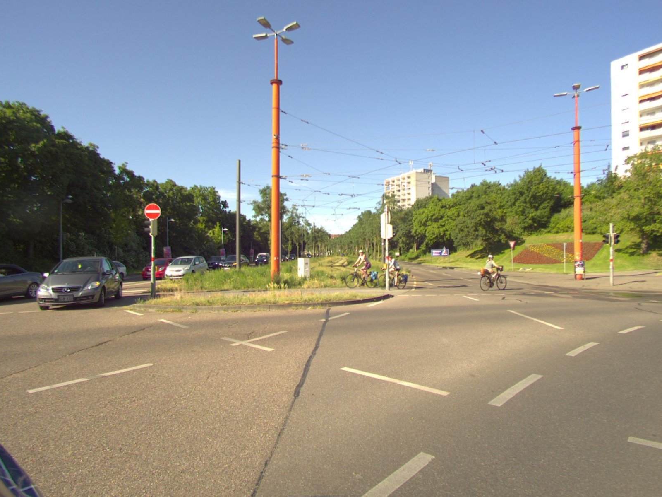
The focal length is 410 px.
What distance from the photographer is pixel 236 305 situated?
37.3ft

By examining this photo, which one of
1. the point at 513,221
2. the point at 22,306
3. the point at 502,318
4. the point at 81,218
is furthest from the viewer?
the point at 513,221

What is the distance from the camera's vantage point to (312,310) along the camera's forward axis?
11.4 meters

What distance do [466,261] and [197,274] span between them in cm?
4758

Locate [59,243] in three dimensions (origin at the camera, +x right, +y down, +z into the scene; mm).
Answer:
(-25213, -435, 37730)

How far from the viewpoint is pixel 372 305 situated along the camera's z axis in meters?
12.7

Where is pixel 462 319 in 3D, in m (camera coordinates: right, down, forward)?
(3.17, 1.65, 10.03)

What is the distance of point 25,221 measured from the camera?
30.3 metres

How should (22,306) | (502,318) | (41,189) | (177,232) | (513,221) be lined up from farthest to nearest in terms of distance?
1. (513,221)
2. (177,232)
3. (41,189)
4. (22,306)
5. (502,318)

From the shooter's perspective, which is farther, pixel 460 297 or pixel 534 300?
pixel 460 297

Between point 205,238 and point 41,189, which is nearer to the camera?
point 41,189

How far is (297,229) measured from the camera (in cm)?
6269

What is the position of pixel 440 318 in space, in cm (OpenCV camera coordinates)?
(267, 166, 1015)

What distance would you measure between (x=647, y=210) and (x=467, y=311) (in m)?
42.1

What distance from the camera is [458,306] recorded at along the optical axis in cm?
1257

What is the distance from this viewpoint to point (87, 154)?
3417cm

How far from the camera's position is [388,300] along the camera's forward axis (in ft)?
47.1

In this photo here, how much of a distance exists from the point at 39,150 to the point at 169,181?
92.2ft

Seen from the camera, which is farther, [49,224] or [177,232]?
[177,232]

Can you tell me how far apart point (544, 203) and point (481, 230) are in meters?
10.8

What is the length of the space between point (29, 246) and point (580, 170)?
41813 millimetres

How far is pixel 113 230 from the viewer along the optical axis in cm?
4406

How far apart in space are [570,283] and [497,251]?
118 feet
